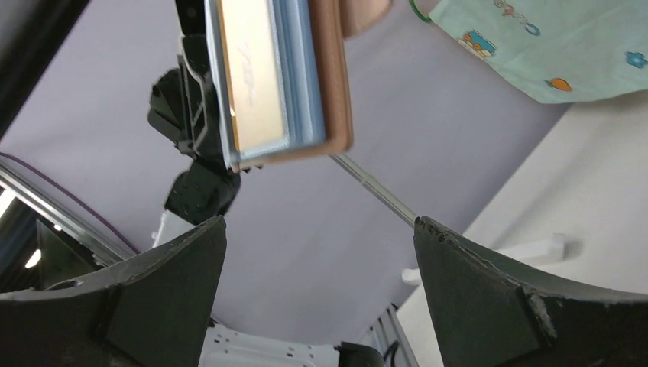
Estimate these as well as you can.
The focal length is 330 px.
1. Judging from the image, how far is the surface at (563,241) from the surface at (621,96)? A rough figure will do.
32 cm
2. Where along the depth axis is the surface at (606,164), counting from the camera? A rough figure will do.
49 cm
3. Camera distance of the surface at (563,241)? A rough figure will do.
43 cm
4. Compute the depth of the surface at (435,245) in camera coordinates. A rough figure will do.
12 cm
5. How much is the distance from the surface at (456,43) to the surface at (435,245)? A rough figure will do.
70 cm
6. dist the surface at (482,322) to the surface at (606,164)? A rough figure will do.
56 cm
